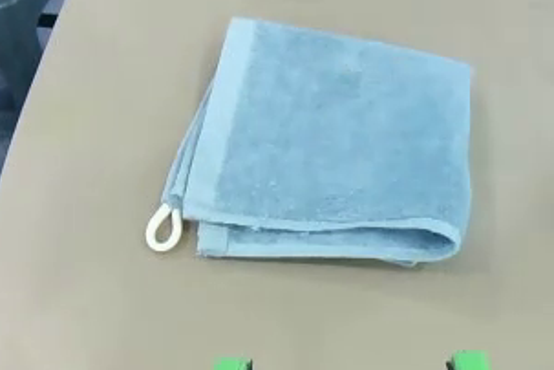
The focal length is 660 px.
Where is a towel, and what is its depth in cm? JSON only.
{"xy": [322, 149], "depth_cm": 45.0}
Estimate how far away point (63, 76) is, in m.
0.46
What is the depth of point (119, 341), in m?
0.37
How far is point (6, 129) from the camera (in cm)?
141.3
